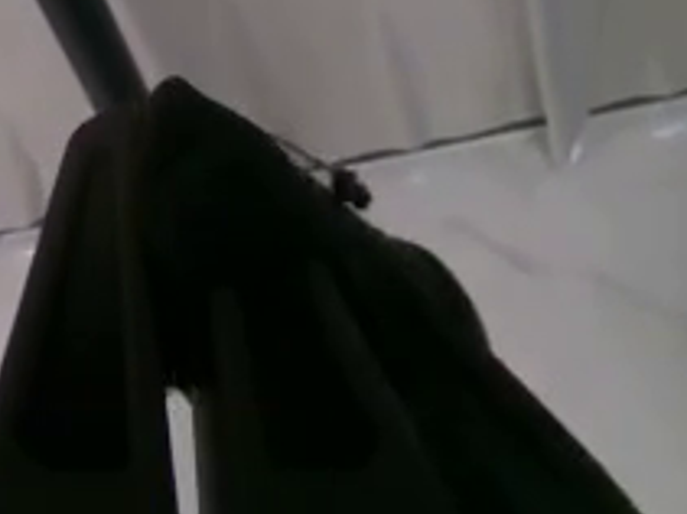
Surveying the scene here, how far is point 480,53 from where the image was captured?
1326mm

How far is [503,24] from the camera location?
4.222ft

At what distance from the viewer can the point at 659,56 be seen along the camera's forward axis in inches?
53.84

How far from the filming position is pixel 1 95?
127.0cm

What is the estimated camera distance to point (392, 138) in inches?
55.69

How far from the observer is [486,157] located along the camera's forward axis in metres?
1.408

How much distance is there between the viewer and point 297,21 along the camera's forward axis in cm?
124.3
